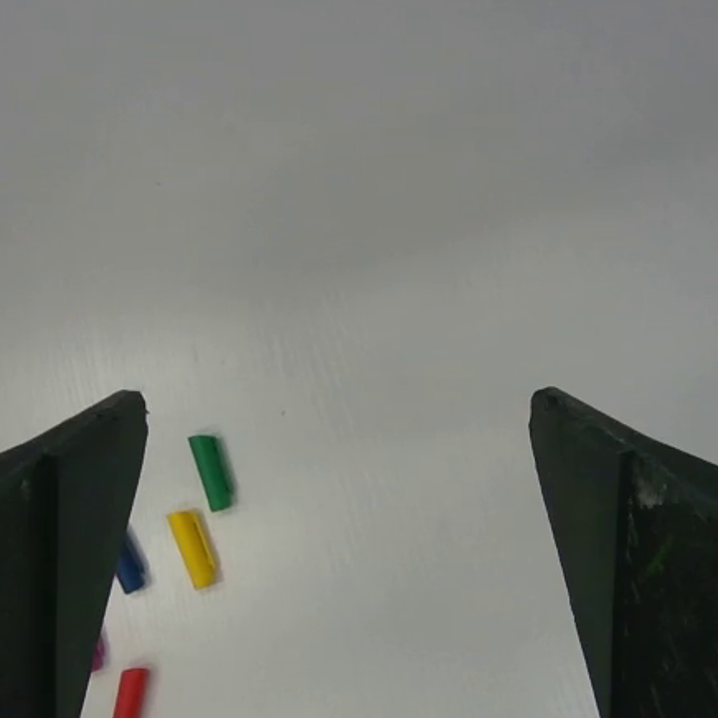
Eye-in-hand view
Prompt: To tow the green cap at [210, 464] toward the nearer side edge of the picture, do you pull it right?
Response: no

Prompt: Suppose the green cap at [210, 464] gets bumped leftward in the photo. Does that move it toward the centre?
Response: no

